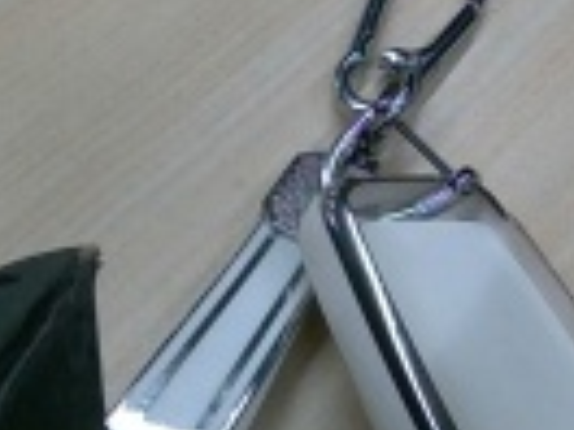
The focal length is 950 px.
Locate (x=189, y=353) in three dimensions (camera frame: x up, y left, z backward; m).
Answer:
(-0.021, 0.014, -0.142)

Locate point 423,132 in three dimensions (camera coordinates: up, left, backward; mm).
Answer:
(15, -26, -175)

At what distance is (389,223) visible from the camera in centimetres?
14.5

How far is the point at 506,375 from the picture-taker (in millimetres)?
134

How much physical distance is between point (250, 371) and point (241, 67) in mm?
66

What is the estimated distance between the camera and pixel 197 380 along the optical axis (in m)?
0.140

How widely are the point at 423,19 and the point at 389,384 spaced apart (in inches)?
3.38

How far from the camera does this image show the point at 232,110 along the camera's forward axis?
178 mm

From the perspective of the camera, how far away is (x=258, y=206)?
6.64 inches

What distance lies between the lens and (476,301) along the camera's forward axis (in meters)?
0.141

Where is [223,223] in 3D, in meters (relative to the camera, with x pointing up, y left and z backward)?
(-0.002, 0.011, -0.167)

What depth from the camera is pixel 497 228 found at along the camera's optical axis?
0.152m

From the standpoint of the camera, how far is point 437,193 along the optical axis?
152 mm

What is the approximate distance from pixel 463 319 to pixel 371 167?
0.038 m

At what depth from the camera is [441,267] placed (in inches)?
5.62

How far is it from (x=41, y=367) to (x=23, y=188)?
0.308 ft

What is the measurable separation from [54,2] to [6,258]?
55 millimetres
